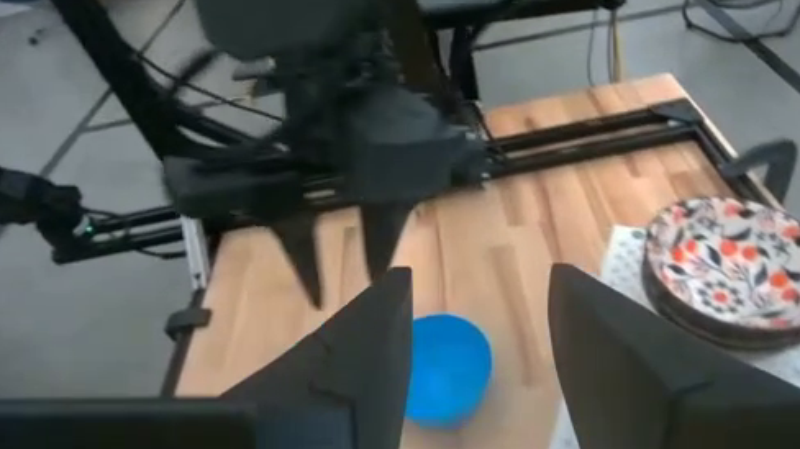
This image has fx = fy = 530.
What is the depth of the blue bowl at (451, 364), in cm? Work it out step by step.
Real size ~ 11.8 cm
Edges: (444, 428), (455, 317)
Apparent size = sqrt((455 - 444)**2 + (428 - 317)**2) = 112 px
Distance from the camera = focal length * real size / apparent size = 530 * 11.8 / 112 = 55.8 cm
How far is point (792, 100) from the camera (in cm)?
218.8
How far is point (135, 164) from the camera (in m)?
2.64
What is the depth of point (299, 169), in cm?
28.4
